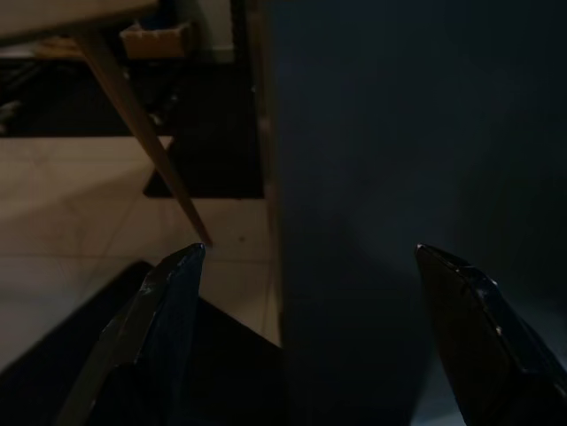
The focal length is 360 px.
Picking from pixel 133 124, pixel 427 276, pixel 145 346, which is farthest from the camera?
pixel 133 124

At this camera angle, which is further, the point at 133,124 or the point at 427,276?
the point at 133,124

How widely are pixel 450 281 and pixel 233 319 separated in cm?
91.8

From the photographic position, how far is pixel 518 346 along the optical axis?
65 millimetres

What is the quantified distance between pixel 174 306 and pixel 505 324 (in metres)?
0.071

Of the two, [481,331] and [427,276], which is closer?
[481,331]

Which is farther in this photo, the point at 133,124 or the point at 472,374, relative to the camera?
the point at 133,124

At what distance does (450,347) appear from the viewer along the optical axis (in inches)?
3.44

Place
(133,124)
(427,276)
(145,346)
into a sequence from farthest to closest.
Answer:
(133,124)
(427,276)
(145,346)

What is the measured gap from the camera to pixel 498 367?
0.067m

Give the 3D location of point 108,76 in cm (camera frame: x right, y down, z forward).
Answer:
(-37.1, -28.8, 72.9)

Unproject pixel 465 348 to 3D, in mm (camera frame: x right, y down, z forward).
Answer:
(41, 30, 79)

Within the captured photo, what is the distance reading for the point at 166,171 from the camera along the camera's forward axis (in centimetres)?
87.9

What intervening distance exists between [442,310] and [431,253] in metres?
0.017

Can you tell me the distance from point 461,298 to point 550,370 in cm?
2.2

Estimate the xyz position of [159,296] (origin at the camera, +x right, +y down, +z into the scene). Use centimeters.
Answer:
(-2.7, 1.8, 7.6)

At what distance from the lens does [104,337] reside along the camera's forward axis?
0.071m

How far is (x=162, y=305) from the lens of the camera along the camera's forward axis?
7.5 centimetres

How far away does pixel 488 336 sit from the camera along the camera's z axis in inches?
2.77

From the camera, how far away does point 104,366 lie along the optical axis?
0.205 feet

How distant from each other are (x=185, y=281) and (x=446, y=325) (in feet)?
0.220

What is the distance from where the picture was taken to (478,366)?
0.074 m
